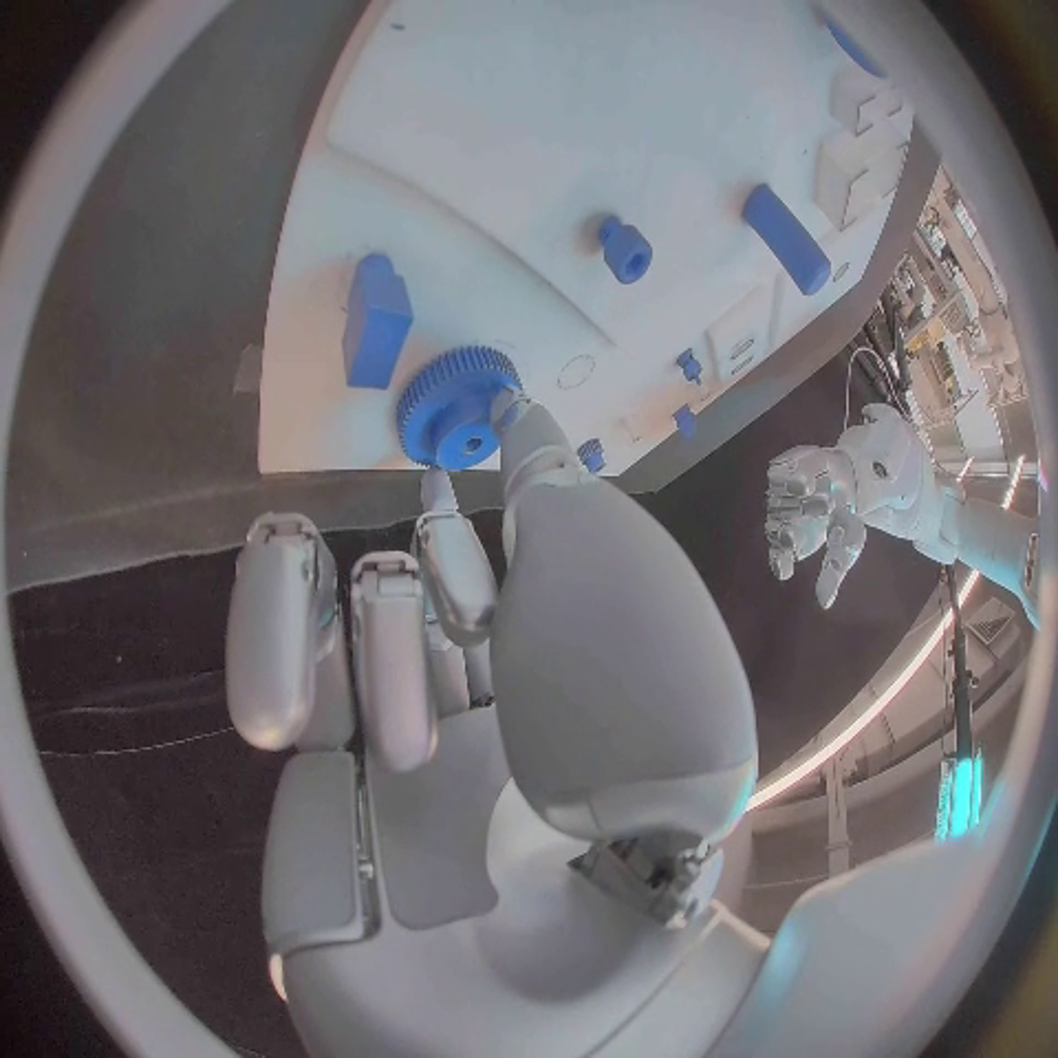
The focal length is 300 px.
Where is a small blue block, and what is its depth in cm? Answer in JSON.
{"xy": [375, 320], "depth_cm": 5.7}
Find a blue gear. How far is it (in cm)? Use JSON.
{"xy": [459, 406], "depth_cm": 11.6}
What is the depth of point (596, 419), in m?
0.215
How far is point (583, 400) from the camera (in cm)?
18.4
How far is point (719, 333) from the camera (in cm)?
16.1
